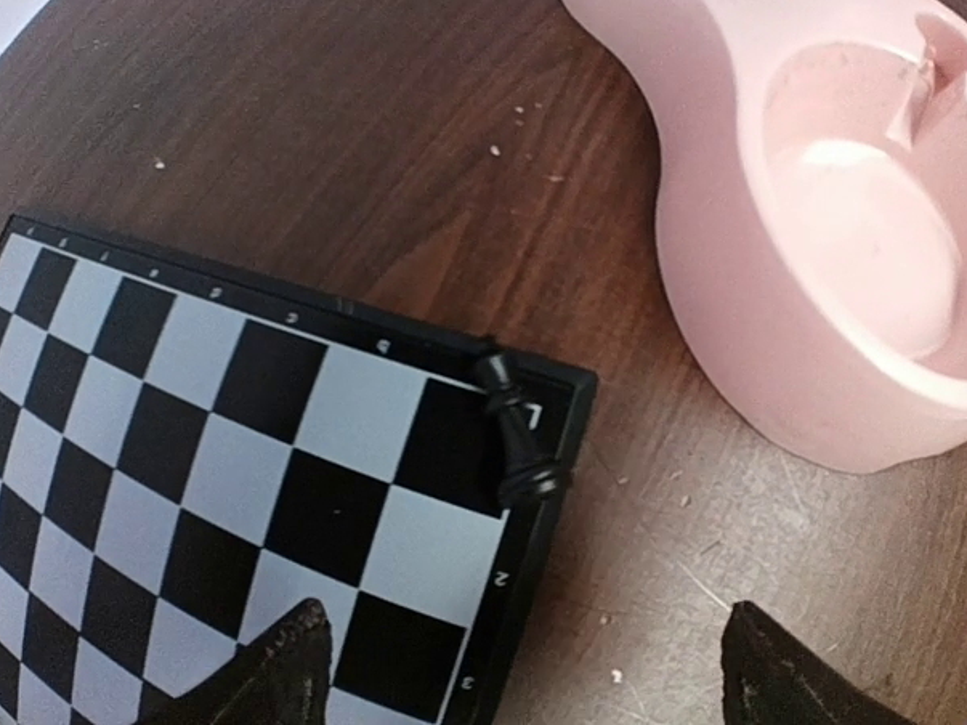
* **fingertip plane to the pink double-bowl dish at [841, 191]:** 12.2 centimetres
* **fingertips to the small black-and-pale-grey checked chessboard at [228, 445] along approach axis:** 5.7 centimetres
* **the pink double-bowl dish height off gripper centerline, wrist view:** 7.2 centimetres up
* **alignment offset from the gripper axis to the small black-and-pale-grey checked chessboard:** 9.0 centimetres to the left, 0.3 centimetres up
* **sideways alignment to the pink double-bowl dish:** 11.8 centimetres to the right
